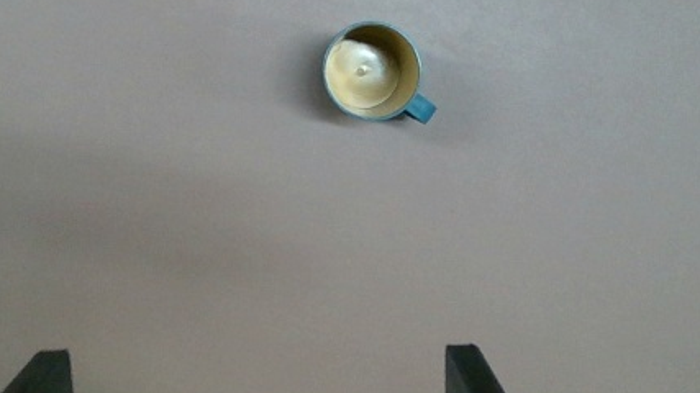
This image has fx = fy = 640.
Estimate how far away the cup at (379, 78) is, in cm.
60.1
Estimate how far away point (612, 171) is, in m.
0.63
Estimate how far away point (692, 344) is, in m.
0.64
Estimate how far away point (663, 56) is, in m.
0.62
